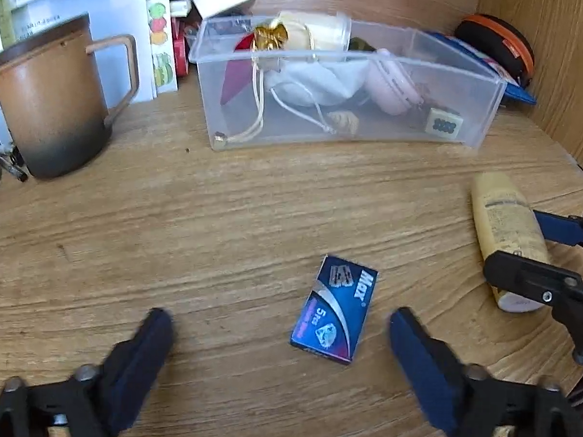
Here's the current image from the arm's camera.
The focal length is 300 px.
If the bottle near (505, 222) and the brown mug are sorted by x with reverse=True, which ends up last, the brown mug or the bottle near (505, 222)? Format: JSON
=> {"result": "the brown mug"}
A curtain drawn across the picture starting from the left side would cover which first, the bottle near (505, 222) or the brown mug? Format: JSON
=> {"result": "the brown mug"}
